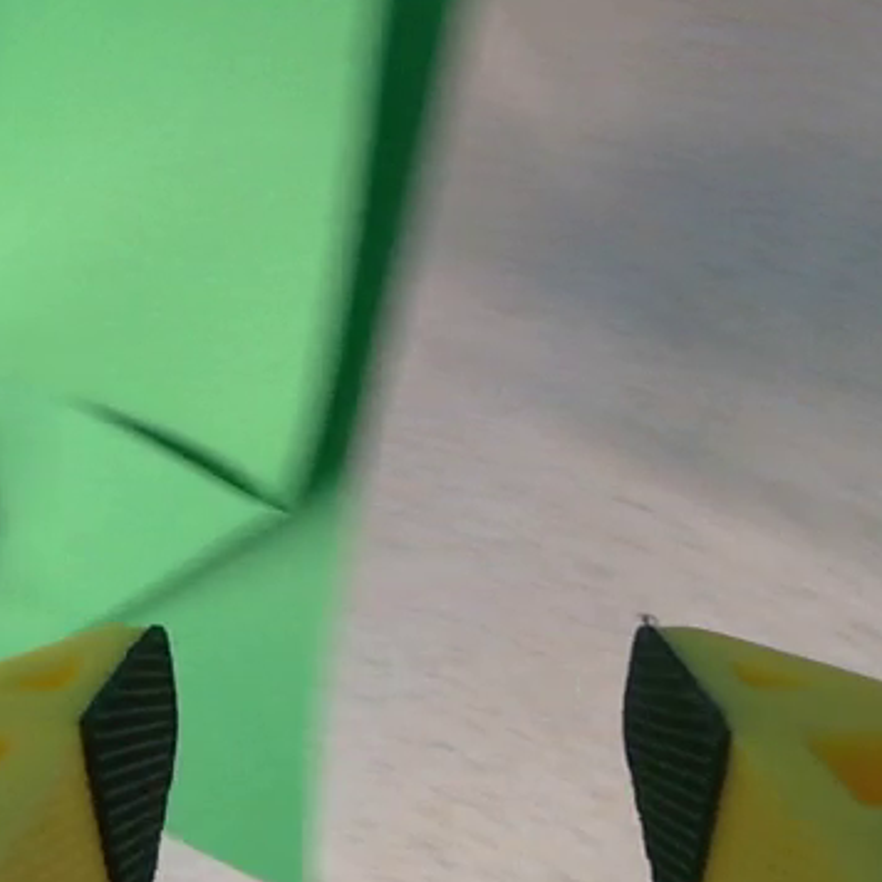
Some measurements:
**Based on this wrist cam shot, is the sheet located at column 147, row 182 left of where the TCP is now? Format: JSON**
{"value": true}

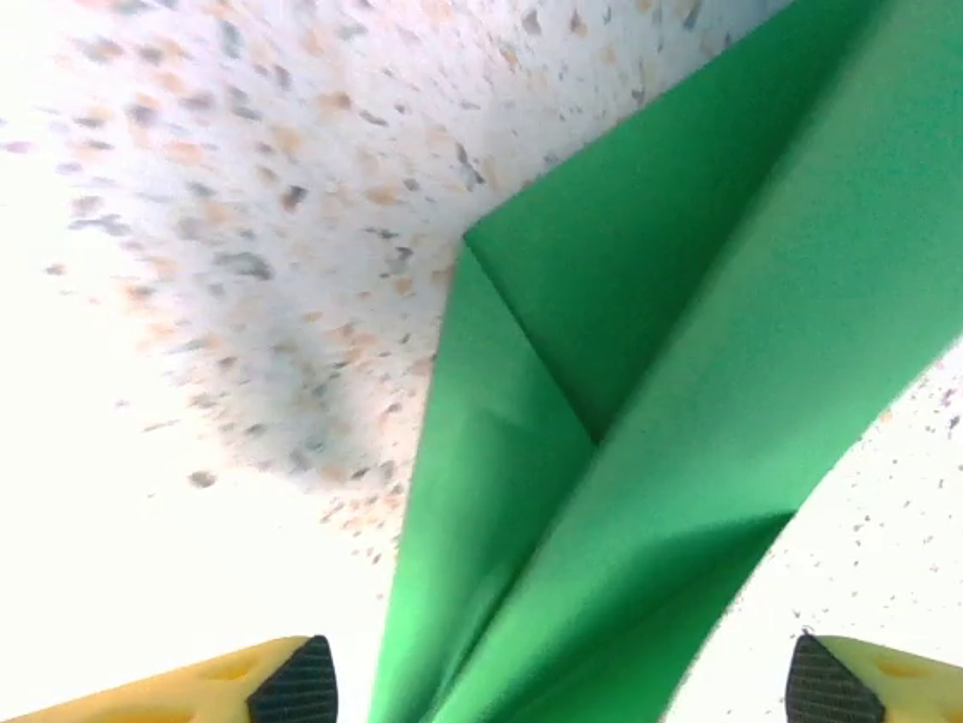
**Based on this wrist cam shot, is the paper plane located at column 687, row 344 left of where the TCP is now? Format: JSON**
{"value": false}

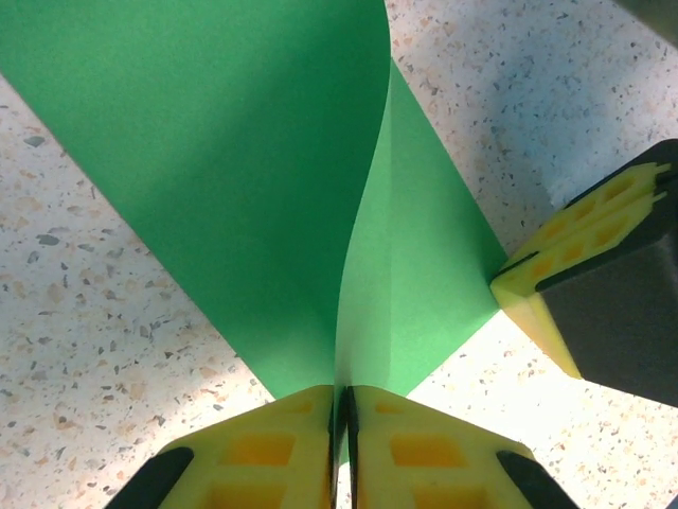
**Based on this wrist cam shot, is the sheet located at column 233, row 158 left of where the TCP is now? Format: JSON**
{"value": true}

